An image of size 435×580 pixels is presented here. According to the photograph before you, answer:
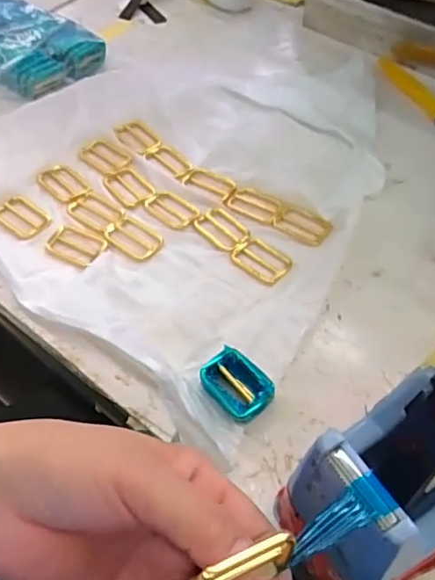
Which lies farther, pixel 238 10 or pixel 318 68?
pixel 238 10

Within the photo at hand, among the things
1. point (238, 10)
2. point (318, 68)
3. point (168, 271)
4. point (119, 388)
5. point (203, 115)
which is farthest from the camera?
point (238, 10)

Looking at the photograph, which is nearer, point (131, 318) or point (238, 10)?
point (131, 318)

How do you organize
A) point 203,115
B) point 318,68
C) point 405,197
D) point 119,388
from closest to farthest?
point 119,388 → point 405,197 → point 203,115 → point 318,68

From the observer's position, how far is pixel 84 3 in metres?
0.70

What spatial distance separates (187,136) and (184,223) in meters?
0.10

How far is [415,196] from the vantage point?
0.47 m

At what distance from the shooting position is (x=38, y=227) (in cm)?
45.9

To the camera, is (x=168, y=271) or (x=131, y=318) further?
(x=168, y=271)

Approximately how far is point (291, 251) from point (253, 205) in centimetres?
5.8

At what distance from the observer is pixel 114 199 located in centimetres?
47.6

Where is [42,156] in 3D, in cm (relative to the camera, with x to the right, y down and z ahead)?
(-15.1, -11.5, 49.1)

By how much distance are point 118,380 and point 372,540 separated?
7.53 inches

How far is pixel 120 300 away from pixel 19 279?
74 mm

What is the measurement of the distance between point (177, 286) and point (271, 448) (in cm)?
14.3

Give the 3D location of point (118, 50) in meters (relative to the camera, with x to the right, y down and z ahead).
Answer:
(-0.108, -0.261, 0.624)

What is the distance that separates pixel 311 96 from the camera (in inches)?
21.90

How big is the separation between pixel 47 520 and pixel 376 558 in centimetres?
14.6

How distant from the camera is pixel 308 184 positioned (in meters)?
0.46

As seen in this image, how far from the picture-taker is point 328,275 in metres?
0.41

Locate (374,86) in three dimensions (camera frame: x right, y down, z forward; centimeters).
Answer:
(16.0, -20.6, 57.2)

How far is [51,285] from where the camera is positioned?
0.40 meters

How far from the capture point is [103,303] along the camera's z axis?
15.16 inches
